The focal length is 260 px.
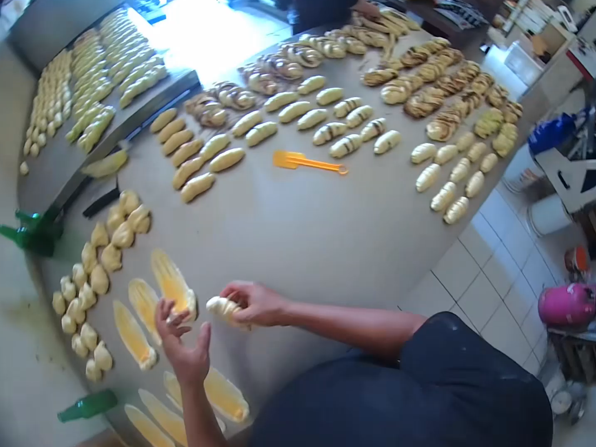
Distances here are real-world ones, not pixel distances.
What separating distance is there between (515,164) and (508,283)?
855 millimetres

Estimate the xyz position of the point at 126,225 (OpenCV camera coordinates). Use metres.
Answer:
(-0.473, 0.002, 0.589)

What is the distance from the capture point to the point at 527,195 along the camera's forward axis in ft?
4.402

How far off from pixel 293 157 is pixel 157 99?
0.531m

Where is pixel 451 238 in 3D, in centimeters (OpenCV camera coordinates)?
(41.5, 3.7, 60.4)

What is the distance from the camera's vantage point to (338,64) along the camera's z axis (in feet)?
2.618

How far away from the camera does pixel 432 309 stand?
4.464ft

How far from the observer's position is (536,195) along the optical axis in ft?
4.290

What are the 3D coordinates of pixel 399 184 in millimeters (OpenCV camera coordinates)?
(262, -103, 626)

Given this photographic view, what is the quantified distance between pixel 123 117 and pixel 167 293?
0.578 metres

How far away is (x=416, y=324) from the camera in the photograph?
0.346 m

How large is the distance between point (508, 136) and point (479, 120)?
0.415 ft

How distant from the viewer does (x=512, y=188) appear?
1363mm

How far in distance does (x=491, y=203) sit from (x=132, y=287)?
2026 millimetres

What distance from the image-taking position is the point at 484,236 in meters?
1.384

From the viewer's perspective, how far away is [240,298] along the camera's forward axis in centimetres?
49.4

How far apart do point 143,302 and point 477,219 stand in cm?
184.4

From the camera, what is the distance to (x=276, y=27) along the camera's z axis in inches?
113.01
